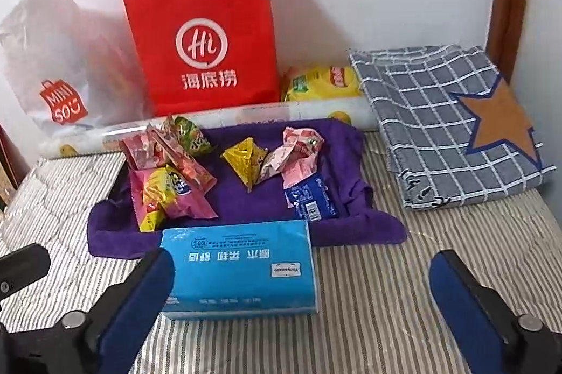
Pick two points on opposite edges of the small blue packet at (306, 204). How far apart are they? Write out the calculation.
Real span ≈ 4.2 cm
Opposite edges: (296, 210), (327, 194)
Apparent span = √((327 - 296)² + (210 - 194)²) = 35 px
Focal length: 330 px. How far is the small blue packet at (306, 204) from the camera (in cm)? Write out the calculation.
Depth = focal length × real span / apparent span = 330 × 4.2 / 35 = 39.6 cm
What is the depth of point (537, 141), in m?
0.422
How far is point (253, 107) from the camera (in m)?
0.517
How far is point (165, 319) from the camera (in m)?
0.300
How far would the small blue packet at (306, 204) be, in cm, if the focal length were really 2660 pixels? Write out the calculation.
Depth = focal length × real span / apparent span = 2660 × 4.2 / 35 = 319.2 cm
